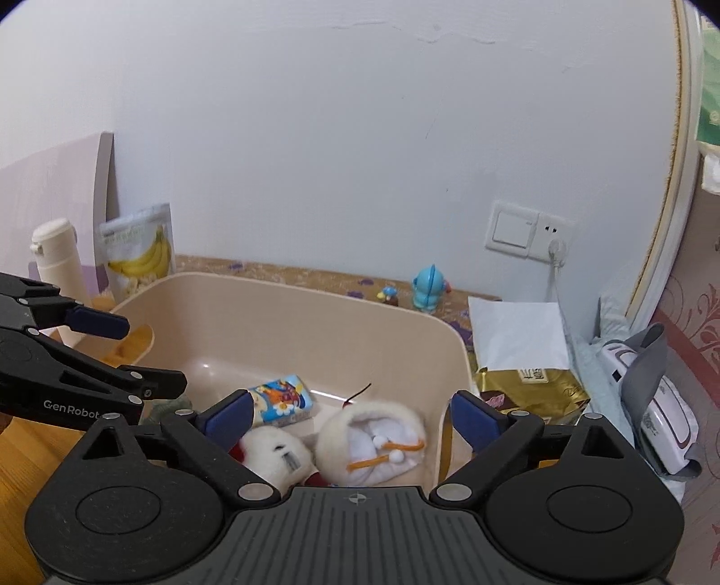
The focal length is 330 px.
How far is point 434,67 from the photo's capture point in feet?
1.363

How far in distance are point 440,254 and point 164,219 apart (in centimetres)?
46.9

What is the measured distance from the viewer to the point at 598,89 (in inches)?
14.65

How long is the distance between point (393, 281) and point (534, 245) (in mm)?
275

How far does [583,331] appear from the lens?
2.056 ft

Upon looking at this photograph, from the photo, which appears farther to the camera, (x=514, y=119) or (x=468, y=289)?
(x=468, y=289)

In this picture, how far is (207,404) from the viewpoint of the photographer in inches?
12.38

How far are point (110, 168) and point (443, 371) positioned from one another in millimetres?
771

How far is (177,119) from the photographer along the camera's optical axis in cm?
48.9

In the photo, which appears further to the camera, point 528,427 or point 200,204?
point 200,204

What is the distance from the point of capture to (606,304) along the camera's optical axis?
570 mm

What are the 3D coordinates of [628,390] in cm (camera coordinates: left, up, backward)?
(-38.5, -10.5, -35.4)

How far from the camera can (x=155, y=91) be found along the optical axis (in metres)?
0.454

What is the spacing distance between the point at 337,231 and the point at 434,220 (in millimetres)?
171

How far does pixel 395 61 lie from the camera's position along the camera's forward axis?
0.418 metres

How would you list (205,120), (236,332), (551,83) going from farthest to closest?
(205,120)
(551,83)
(236,332)

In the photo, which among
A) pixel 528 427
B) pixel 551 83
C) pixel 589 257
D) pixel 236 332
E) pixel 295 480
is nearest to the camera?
pixel 528 427

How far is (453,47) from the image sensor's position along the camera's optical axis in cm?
39.1

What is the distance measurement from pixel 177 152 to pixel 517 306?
24.96 inches

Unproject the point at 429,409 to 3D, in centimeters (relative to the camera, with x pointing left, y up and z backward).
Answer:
(-6.4, -8.2, -28.5)

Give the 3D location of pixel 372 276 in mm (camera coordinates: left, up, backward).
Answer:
(-27, 72, -614)

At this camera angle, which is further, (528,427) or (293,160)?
(293,160)

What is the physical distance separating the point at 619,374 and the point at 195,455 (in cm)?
53.7
